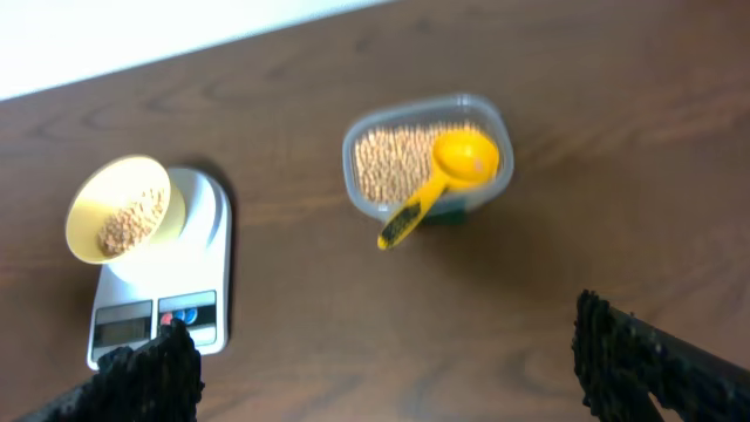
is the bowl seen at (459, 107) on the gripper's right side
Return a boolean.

true

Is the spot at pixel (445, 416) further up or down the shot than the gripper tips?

down

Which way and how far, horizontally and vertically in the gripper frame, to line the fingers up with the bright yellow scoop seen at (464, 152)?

right by 9.1 centimetres and down by 3.6 centimetres

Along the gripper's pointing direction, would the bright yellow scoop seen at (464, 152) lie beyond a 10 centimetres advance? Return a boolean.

true

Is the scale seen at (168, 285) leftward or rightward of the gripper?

left

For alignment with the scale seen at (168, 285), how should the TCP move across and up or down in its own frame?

left by 22.1 centimetres and down by 17.3 centimetres

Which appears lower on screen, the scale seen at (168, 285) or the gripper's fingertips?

the gripper's fingertips

